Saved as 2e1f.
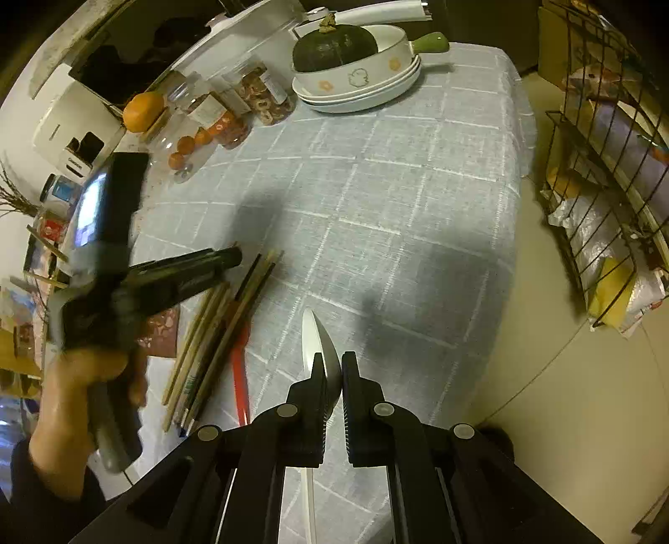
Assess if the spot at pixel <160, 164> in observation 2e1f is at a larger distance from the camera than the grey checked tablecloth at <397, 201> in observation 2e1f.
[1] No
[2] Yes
2
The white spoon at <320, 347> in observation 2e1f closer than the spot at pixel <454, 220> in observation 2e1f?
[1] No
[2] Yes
2
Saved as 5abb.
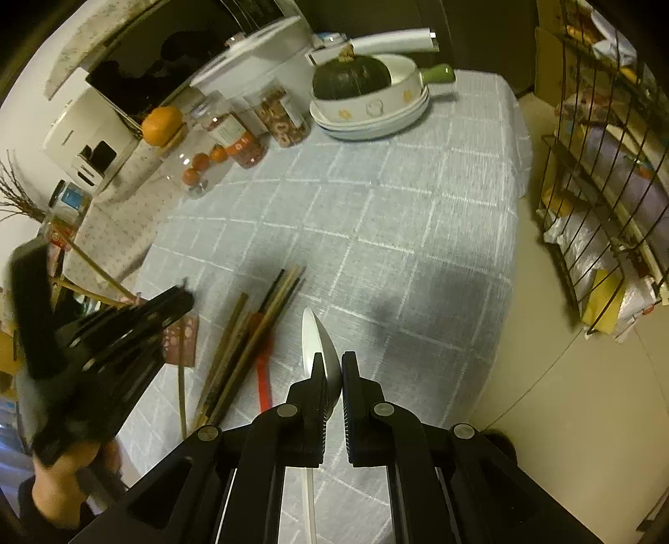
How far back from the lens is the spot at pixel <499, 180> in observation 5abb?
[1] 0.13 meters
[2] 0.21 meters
2
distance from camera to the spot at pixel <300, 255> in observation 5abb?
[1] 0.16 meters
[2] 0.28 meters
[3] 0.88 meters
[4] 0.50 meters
2
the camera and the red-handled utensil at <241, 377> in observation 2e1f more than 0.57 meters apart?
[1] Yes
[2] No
2
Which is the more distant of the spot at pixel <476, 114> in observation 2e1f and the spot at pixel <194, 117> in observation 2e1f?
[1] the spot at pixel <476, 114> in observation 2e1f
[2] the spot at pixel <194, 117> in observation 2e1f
2
